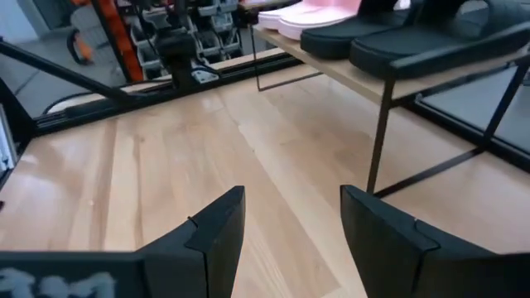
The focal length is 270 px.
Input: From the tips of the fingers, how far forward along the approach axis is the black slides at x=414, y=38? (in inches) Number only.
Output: 8.8
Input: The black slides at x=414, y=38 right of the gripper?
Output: Yes.
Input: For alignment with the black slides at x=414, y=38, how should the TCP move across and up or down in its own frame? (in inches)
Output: right by 6.0; up by 2.7
